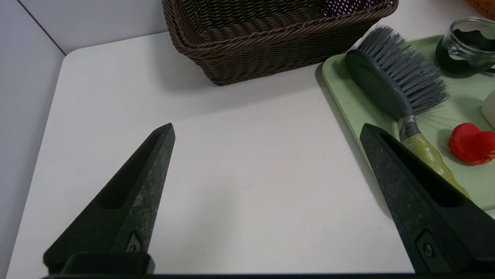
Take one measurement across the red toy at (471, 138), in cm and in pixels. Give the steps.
Actual size ≈ 4.9 cm
Opposite edges: (471, 123), (471, 165)
Size in pixels = 165 − 123 = 42 px
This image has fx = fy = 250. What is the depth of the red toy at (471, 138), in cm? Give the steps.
Distance from the camera = focal length × actual size / size in pixels = 250 × 4.9 / 42 = 29.2 cm
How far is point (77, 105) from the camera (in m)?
0.394
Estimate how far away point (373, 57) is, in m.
0.334
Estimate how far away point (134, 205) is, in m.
0.076
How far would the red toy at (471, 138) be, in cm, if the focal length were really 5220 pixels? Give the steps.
Distance from the camera = focal length × actual size / size in pixels = 5220 × 4.9 / 42 = 609.0 cm
